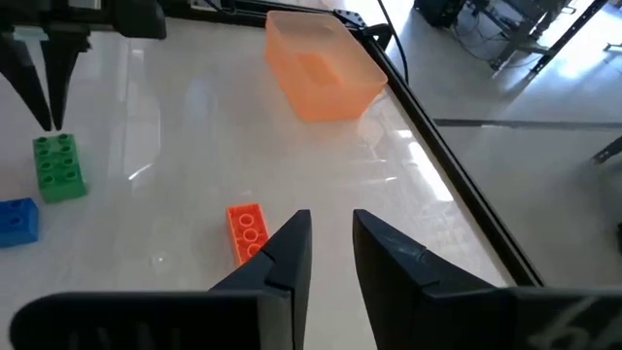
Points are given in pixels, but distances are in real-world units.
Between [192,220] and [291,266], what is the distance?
258mm

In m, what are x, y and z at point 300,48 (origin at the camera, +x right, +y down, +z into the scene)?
(-0.013, -0.206, 0.523)

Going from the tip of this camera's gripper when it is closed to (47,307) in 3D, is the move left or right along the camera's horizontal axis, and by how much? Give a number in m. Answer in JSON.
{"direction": "left", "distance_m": 0.039}

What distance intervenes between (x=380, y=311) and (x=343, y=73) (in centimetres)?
47.1

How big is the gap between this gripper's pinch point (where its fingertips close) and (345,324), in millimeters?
202

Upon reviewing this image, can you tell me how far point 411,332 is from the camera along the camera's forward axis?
62 mm

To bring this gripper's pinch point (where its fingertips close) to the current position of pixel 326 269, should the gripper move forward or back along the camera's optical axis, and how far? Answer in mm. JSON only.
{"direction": "forward", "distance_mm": 194}

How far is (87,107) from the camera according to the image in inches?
13.93

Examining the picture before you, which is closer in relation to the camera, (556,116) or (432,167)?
(432,167)

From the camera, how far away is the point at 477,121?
2191 mm

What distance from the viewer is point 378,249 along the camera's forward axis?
78mm

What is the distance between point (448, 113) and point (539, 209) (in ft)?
2.645

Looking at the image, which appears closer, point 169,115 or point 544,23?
point 169,115

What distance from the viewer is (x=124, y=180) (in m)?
0.308

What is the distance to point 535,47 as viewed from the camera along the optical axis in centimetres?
285.8

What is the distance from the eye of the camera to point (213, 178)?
0.337 meters

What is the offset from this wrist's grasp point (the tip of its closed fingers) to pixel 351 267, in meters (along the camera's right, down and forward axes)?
(0.031, 0.076, 0.202)

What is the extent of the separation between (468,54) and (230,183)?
3.200m

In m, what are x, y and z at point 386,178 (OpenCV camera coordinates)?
(0.100, 0.008, 0.406)

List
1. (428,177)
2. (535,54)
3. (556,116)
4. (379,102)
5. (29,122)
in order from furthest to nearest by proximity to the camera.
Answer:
(535,54) → (556,116) → (379,102) → (428,177) → (29,122)

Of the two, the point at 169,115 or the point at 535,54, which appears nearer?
the point at 169,115

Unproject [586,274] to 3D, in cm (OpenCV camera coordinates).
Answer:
(138.5, 51.2, 155.4)

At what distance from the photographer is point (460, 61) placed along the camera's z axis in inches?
107.84

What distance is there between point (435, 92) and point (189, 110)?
87.78 inches

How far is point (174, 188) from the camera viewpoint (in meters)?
0.317

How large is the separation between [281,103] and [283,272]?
1.317 ft

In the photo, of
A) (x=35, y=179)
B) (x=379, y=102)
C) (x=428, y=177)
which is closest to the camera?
(x=35, y=179)
